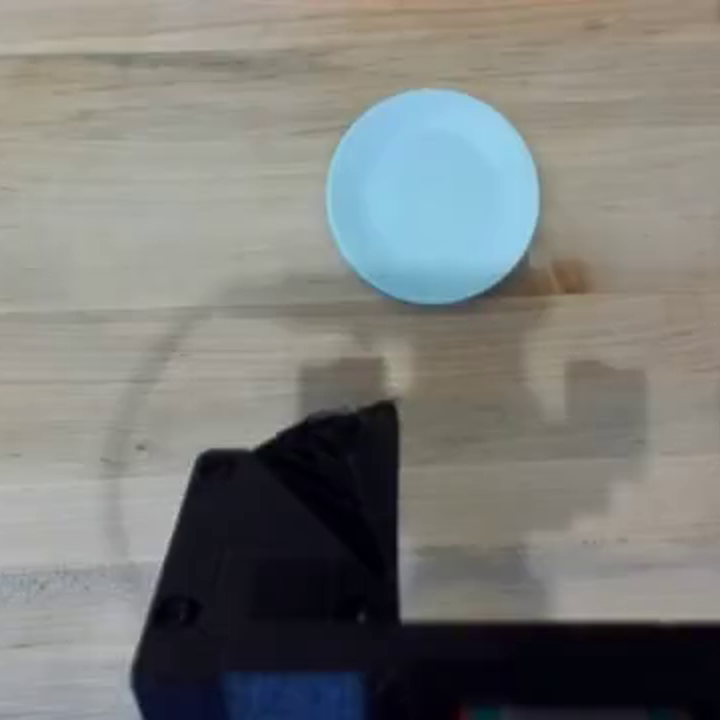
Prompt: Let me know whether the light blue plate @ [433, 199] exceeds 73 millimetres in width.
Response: yes

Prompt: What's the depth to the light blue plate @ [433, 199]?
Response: About 39.5 centimetres.

